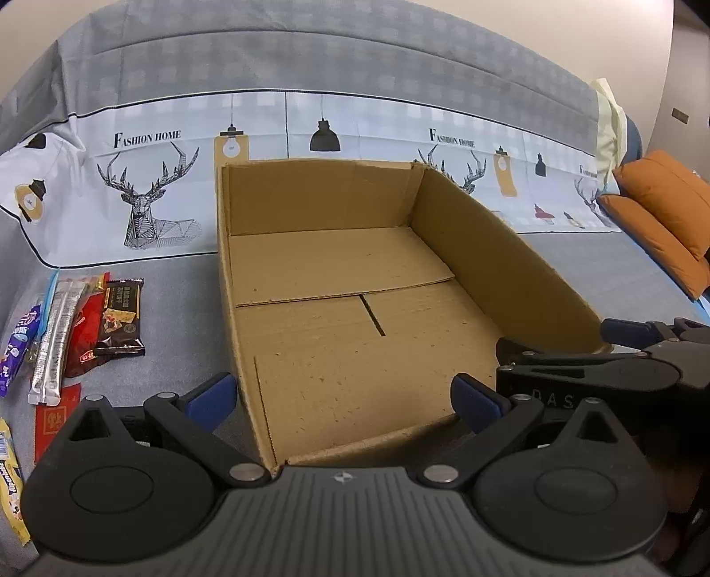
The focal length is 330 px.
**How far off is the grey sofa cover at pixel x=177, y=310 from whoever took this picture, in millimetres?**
337 mm

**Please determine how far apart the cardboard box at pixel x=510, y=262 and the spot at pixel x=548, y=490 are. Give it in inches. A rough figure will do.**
12 in

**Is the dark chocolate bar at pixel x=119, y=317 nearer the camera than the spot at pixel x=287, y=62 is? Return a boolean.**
true

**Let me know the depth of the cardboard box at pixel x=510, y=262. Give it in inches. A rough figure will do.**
12 in

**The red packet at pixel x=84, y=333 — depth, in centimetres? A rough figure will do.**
27 cm

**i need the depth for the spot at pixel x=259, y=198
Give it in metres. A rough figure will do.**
0.37 m

